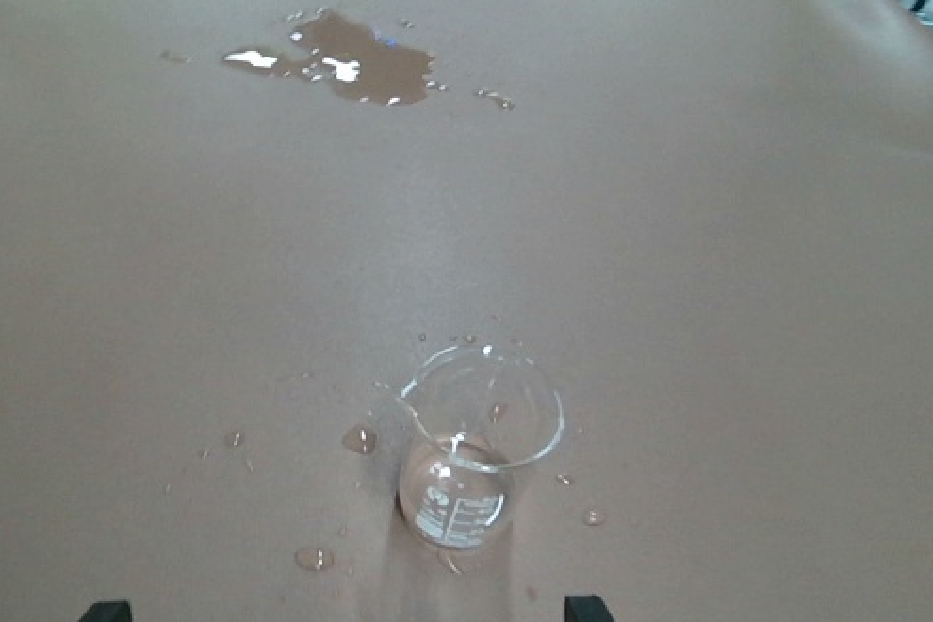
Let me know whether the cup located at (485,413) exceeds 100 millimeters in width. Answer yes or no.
No
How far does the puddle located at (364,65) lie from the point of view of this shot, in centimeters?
48.8 centimeters
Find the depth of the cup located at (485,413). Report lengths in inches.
12.2 inches
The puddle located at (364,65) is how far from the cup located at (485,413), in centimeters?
28.7 centimeters
